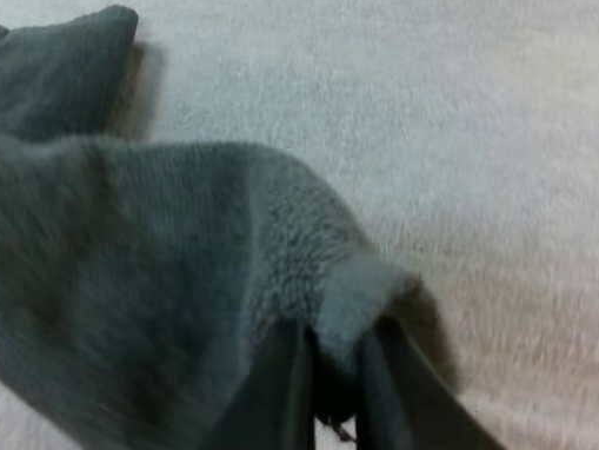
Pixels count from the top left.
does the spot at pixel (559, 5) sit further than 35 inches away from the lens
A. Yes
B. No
B.
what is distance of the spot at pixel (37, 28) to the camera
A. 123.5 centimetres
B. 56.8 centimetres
B.
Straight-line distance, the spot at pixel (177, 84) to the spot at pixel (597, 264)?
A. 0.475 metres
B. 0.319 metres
B.
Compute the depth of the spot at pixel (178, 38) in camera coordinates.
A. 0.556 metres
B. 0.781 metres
A.
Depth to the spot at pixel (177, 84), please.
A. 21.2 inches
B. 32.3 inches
A.
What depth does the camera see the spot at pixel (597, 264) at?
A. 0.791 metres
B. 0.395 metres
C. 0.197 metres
B.
